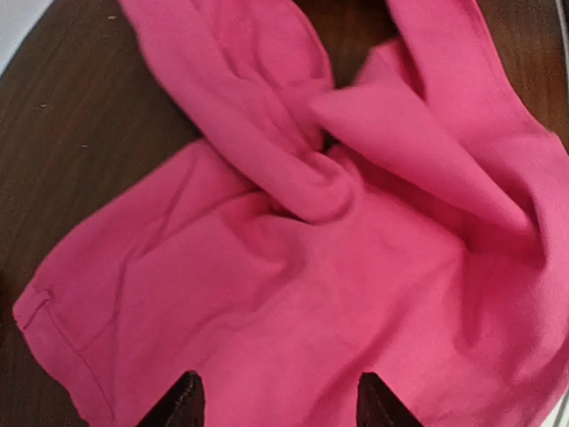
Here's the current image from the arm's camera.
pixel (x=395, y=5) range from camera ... 0.269 meters.
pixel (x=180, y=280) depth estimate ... 0.225 meters.
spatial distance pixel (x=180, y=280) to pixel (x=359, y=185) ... 0.135 meters.
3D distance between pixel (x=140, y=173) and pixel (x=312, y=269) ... 0.173 meters.
